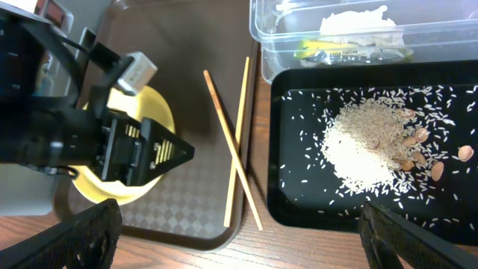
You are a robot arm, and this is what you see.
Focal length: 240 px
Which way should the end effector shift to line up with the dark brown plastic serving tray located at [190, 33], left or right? Left.
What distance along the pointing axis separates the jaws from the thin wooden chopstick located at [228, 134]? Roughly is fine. 23 centimetres.
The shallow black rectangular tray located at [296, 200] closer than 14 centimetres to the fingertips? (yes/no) No.
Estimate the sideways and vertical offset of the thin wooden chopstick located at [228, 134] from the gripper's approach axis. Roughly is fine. Left 1 centimetre, down 7 centimetres.
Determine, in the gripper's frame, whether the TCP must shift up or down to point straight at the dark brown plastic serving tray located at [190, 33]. Up.
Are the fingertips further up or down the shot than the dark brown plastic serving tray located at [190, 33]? The fingertips are further down in the shot.
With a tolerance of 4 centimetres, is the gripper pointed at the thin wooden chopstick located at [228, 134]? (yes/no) No.
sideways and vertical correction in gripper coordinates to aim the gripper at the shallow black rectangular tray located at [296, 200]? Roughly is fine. Right 7 centimetres, down 13 centimetres.
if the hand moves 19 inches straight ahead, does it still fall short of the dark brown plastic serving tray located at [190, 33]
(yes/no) No.
